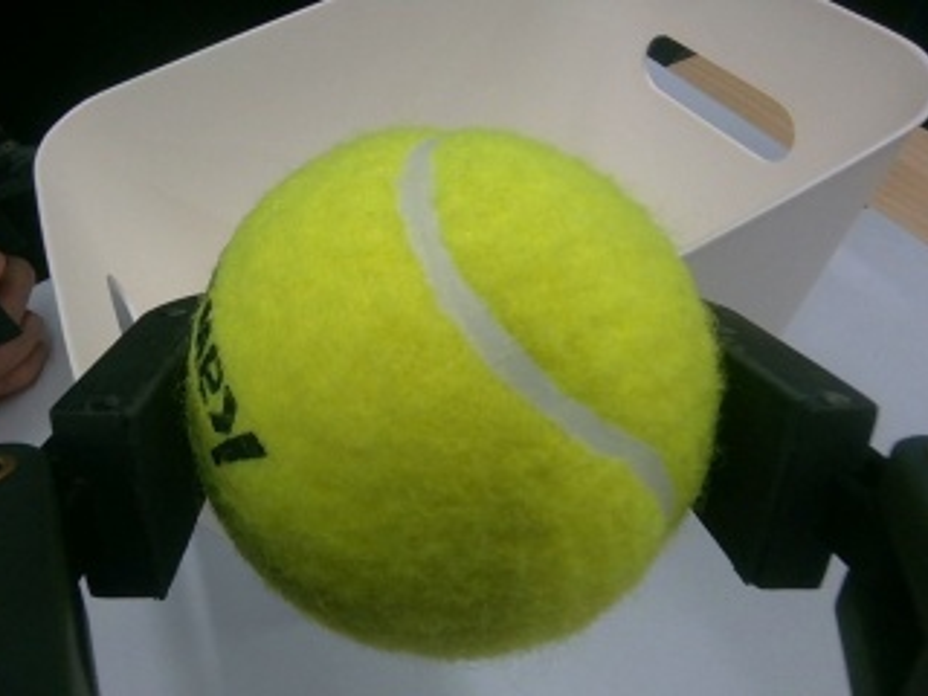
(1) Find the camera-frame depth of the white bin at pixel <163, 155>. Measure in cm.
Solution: 26.5 cm.
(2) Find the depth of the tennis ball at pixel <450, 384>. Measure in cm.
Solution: 6.0 cm.
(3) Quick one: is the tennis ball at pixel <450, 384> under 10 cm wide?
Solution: Yes.
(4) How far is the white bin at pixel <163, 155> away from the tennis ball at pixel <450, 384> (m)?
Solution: 0.243 m.
